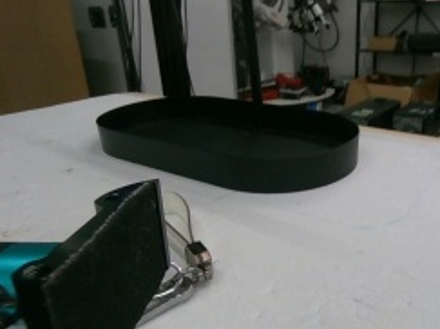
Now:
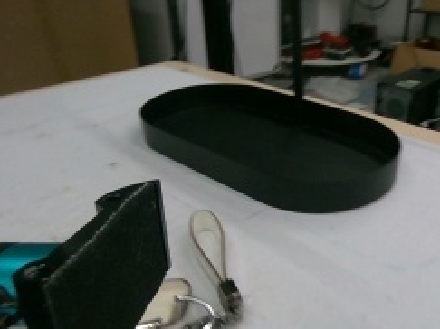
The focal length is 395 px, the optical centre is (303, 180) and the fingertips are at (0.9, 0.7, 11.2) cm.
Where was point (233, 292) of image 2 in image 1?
[202, 252]
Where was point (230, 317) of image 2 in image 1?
[199, 274]
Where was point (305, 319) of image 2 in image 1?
[277, 274]
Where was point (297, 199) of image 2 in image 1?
[263, 180]
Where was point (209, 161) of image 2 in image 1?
[172, 157]
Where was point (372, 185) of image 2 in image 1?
[335, 162]
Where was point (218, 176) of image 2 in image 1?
[181, 170]
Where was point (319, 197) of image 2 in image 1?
[285, 175]
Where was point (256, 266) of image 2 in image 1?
[224, 237]
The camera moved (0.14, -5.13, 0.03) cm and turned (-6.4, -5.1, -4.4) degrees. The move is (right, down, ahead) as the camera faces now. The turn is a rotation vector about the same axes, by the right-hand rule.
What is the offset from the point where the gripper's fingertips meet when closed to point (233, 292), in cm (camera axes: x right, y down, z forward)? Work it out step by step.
Match in image 1: (202, 252)
Lens distortion: small
Corrected for the turn = (202, 252) rotated by (6.4, 5.1, 4.4) degrees = (236, 200)
Disparity in y = 200 - 292 = -92 px
Pixels from centre = 200 - 180 = 20 px
Depth = (focal length × move down - pixels from centre × move ahead) / disparity = (395 × (-5.13) - 20 × 0.03) / (-92) = (-2026.35 - 0.6) / (-92) = -2026.95 / (-92) = 22.0 cm
Right of the camera = (x - centre x) × depth / focal length = (233 - 303) × 22.0 / 395 = -3.9 cm
Down from the camera = (y - centre y) × depth / focal length = (292 - 180) × 22.0 / 395 = 6.2 cm
Offset = (right, down, depth) - fingertips = (-3.9, 6.2, 22.0) - (0.9, 0.7, 11.2) = (-4.8, 5.5, 10.8) cm
Between the fingers? no
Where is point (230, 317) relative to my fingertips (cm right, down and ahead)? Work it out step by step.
Match in image 1: (199, 274)
Lens distortion: small
Corrected for the turn = (199, 274) rotated by (6.4, 5.1, 4.4) degrees = (232, 220)
Disparity in y = 220 - 317 = -97 px
Pixels from centre = 220 - 180 = 40 px
Depth = (focal length × move down - pixels from centre × move ahead) / disparity = (395 × (-5.13) - 40 × 0.03) / (-97) = (-2026.35 - 1.2) / (-97) = -2027.55 / (-97) = 20.9 cm
Right of the camera = (x - centre x) × depth / focal length = (230 - 303) × 20.9 / 395 = -3.9 cm
Down from the camera = (y - centre y) × depth / focal length = (317 - 180) × 20.9 / 395 = 7.2 cm
Offset = (right, down, depth) - fingertips = (-3.9, 7.2, 20.9) - (0.9, 0.7, 11.2) = (-4.8, 6.5, 9.7) cm
Between the fingers? no
